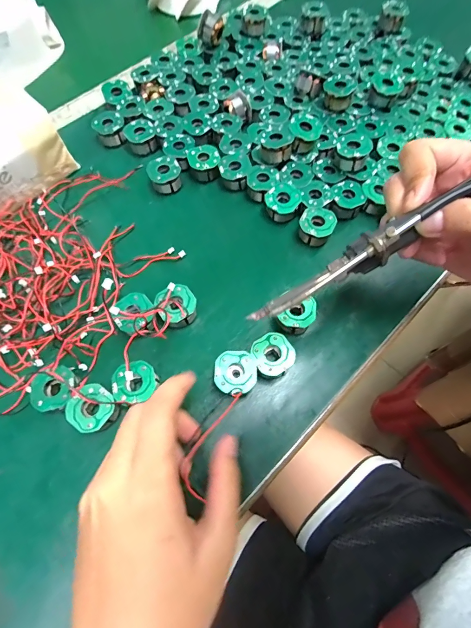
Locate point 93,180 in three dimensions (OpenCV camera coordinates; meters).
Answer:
(-0.143, -0.134, 0.339)

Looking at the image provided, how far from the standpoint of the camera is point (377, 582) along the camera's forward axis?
0.336 m

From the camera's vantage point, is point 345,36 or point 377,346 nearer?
point 377,346

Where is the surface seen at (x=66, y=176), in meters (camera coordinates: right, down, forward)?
(-0.170, -0.139, 0.341)

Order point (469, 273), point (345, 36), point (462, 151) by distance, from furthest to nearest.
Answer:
point (345, 36)
point (469, 273)
point (462, 151)

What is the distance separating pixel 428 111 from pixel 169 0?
1.262ft

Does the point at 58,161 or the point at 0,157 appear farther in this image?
the point at 58,161

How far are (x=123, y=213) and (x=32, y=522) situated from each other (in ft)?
0.844

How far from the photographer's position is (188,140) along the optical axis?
0.333 m

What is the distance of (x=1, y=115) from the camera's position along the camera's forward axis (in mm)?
274

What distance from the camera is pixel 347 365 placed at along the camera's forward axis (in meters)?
0.258

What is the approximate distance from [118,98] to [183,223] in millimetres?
170

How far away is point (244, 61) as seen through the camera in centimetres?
38.3

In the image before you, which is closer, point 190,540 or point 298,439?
point 190,540

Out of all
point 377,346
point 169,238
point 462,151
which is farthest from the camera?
point 169,238

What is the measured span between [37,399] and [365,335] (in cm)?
24.9

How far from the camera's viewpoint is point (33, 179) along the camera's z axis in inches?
12.56

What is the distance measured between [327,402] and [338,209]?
0.175 m

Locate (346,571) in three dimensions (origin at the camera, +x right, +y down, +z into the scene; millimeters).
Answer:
(116, 269, 346)

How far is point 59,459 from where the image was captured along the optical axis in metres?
0.241

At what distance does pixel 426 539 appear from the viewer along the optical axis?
344 millimetres

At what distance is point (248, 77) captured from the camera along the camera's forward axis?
0.372m

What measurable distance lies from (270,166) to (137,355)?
21.2 centimetres
